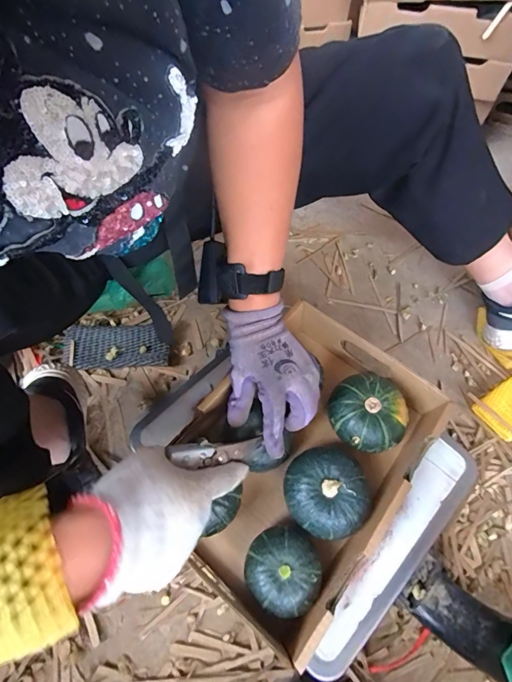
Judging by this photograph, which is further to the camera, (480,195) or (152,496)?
(480,195)

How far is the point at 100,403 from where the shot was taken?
22.49 inches

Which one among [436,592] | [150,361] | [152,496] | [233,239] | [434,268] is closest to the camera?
[152,496]

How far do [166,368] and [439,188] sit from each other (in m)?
0.458

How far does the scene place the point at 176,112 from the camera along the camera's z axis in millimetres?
203

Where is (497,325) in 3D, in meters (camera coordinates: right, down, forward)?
(0.390, -0.026, 0.591)

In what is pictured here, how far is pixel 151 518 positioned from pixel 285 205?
28.3 centimetres

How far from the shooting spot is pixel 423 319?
65.1 centimetres

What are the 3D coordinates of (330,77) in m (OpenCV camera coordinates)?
(0.077, -0.275, 0.377)

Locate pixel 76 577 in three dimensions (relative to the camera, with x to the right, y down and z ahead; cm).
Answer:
(-10.8, 14.3, 22.4)

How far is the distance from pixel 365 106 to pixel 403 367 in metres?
0.293

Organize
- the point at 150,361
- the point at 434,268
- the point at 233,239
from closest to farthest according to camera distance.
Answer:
the point at 233,239
the point at 150,361
the point at 434,268

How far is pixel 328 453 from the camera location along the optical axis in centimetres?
38.9

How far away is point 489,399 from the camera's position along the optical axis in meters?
0.569

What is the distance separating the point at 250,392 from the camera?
393mm

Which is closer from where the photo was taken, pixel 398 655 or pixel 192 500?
pixel 192 500

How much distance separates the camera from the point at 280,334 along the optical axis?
382mm

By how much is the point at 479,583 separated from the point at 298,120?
1.863 feet

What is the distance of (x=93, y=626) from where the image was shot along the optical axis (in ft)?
1.422

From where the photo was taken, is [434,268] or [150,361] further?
[434,268]

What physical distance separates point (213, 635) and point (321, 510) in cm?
22.3

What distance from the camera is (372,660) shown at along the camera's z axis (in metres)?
0.425

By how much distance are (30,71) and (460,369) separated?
0.647 m
